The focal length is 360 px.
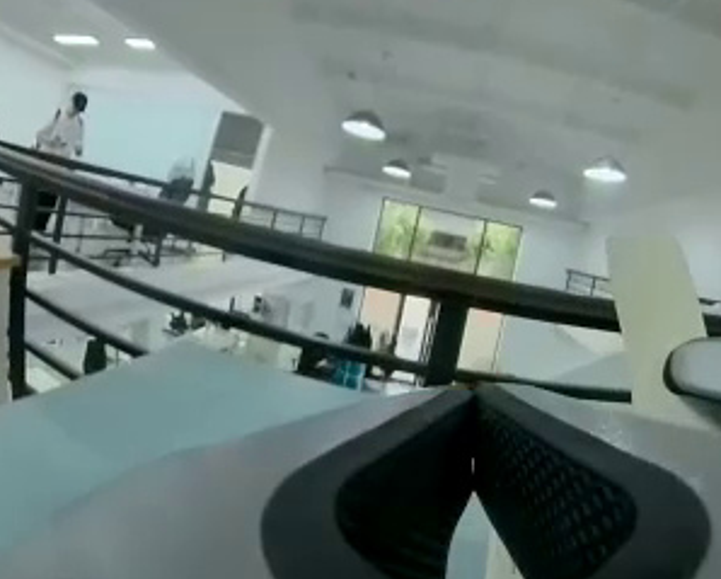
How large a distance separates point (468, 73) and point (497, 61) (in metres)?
0.593

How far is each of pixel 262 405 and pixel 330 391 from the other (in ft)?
0.521

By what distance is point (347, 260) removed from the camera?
0.856 meters

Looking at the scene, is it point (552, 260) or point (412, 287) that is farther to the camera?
point (552, 260)

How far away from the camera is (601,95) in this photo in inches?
143.48

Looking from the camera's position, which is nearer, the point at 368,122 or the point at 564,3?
the point at 564,3

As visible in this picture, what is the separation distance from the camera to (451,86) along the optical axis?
15.702 ft

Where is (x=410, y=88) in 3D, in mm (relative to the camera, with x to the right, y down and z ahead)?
(645, -3110, 5117)

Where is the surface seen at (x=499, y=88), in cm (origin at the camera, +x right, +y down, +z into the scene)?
(189.2, -286.6, 441.1)

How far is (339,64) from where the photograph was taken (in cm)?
514.4

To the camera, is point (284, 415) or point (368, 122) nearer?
point (284, 415)

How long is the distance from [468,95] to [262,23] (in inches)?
123.72

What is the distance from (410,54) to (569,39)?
87.00 inches

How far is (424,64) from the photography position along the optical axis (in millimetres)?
4457

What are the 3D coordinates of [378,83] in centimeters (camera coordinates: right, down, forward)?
(14.6, -322.9, 526.0)

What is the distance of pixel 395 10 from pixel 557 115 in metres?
2.878

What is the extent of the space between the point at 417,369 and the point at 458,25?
169.48 inches

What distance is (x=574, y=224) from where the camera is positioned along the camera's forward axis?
6831 millimetres

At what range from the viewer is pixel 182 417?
1.982 feet

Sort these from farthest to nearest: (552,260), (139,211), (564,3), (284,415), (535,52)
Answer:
(552,260) → (535,52) → (564,3) → (139,211) → (284,415)

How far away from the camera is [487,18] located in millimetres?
3165

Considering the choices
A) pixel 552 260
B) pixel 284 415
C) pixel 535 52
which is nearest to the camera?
pixel 284 415

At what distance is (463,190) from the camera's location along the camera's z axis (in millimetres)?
6984
